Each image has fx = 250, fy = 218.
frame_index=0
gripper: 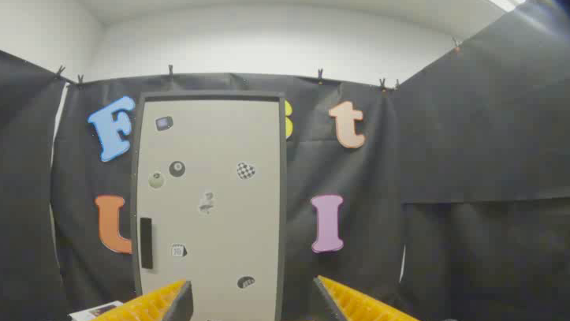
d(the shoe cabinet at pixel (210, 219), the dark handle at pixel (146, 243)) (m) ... 0.18
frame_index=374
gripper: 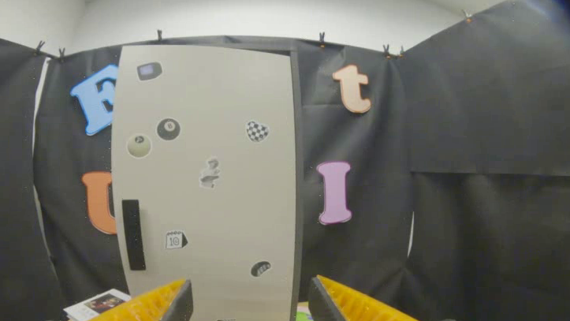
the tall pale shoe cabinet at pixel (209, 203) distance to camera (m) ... 0.44
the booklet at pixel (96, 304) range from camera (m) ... 0.54
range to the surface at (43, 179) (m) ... 0.74
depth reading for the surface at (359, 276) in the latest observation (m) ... 1.12
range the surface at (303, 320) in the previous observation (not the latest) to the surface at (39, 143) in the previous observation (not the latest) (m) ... 1.71
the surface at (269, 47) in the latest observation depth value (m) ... 0.54
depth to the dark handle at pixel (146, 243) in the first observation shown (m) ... 0.52
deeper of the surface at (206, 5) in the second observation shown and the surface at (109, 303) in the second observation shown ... surface at (206, 5) in the second observation shown
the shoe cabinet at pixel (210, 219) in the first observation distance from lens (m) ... 0.57
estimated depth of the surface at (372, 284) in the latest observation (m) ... 1.12
